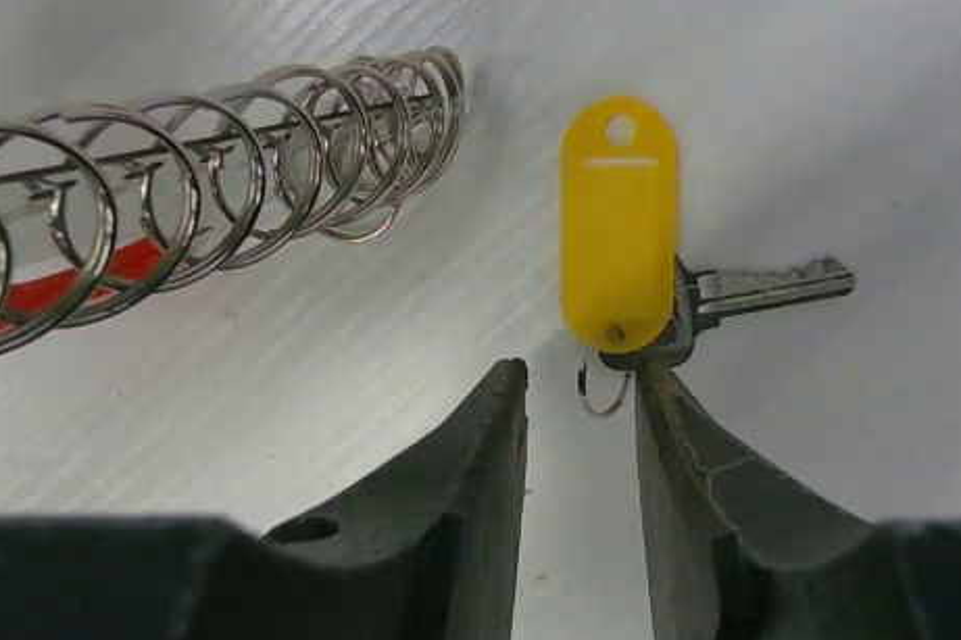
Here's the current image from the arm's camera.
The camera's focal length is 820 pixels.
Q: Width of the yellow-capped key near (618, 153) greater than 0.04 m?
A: No
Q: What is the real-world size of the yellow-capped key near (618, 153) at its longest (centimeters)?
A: ~4.9 cm
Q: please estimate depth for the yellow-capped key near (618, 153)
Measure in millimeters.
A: ~154 mm
